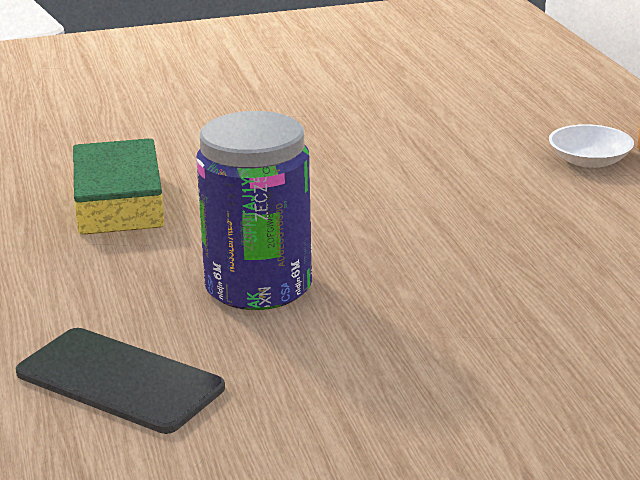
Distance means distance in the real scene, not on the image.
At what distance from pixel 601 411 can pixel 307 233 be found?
262mm

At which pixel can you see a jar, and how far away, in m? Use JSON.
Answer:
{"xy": [255, 209], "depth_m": 0.968}

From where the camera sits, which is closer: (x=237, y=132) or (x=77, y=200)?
(x=237, y=132)

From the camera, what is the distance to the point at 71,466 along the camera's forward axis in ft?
2.772

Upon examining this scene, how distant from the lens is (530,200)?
46.34 inches

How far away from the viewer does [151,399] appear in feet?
2.938

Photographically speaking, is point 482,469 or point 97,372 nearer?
point 482,469

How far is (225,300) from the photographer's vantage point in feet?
3.321

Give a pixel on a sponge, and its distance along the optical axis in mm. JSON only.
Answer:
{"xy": [117, 186], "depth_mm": 1130}

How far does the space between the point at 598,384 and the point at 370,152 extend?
1.409ft

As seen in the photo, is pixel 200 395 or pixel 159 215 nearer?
pixel 200 395

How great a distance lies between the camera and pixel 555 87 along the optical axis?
1421 mm

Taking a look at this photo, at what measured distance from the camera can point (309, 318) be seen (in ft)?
3.289

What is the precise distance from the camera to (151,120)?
1.358 m

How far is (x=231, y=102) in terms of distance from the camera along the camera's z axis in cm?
139.9

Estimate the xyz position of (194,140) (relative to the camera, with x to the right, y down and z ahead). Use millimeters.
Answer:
(-125, -99, 1310)

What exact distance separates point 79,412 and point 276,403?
13.4cm

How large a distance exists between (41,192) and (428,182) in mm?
355

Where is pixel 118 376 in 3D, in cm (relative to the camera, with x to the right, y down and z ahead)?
(-14.1, 9.5, 92.1)
